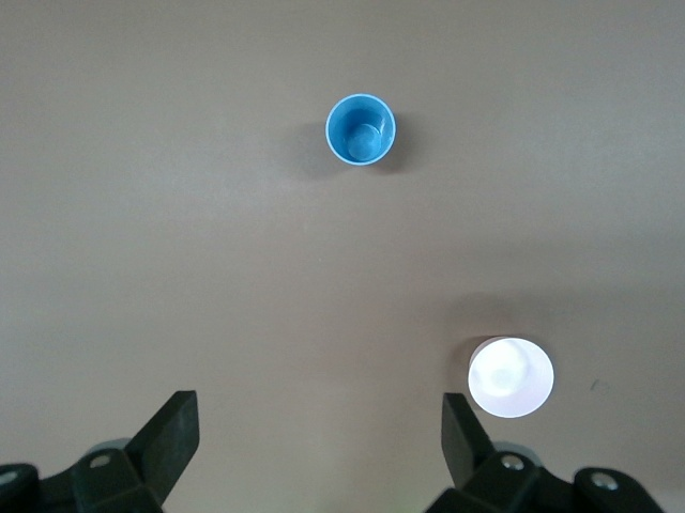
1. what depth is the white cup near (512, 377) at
60.8 centimetres
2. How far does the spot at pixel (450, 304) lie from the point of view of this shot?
60.6 centimetres
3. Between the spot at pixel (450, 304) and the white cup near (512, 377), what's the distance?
14.4 centimetres
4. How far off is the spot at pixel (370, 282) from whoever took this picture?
60.9 centimetres
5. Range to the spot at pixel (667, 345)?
59.7 centimetres
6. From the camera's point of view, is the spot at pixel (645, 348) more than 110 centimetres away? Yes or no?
no
